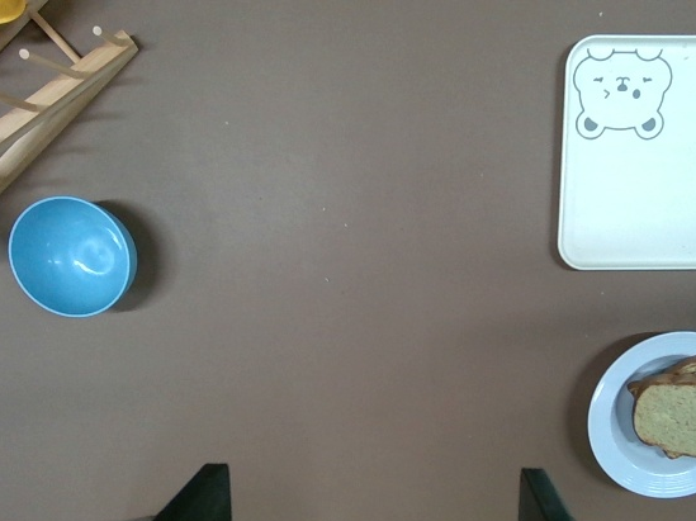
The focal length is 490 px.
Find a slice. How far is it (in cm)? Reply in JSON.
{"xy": [691, 415], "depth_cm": 57.7}
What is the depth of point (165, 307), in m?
0.605
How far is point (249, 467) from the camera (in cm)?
64.2
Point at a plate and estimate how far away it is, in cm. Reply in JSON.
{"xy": [638, 465], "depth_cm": 63.1}
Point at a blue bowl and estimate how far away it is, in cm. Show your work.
Location: (71, 254)
Endpoints: (39, 304), (102, 209)
Size in the image = sqrt((102 - 39)**2 + (304 - 209)**2) = 114 px
Actual size ~ 13.4 cm
Distance from the camera = focal length * actual size / size in the image = 490 * 13.4 / 114 = 57.6 cm
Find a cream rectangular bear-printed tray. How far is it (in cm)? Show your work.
Location: (686, 152)
Endpoints: (683, 37), (683, 268)
Size in the image = 268 - 37 = 231 px
Actual size ~ 26.8 cm
Distance from the camera = focal length * actual size / size in the image = 490 * 26.8 / 231 = 56.8 cm
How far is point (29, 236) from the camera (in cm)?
55.5
